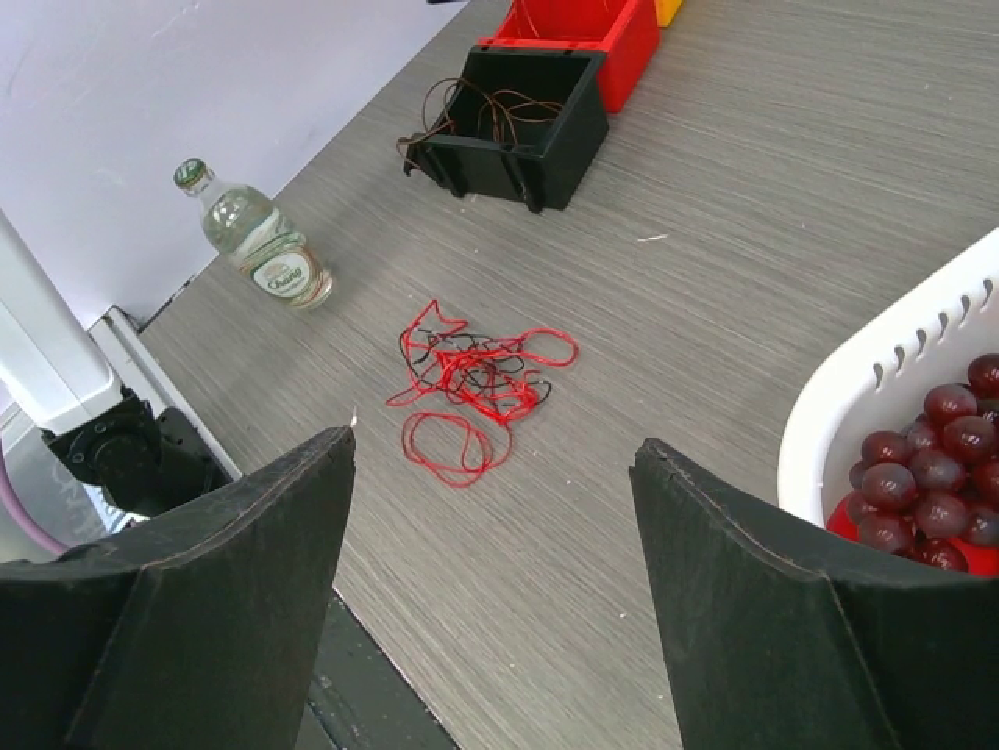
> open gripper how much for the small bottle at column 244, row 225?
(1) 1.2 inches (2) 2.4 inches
2
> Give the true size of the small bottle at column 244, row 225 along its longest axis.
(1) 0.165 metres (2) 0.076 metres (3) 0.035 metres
1
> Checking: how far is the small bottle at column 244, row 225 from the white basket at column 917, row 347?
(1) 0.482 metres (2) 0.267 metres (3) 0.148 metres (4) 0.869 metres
1
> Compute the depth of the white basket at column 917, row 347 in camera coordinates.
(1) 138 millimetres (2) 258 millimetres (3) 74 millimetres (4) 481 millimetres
2
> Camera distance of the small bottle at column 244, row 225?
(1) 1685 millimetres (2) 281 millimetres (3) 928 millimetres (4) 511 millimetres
4
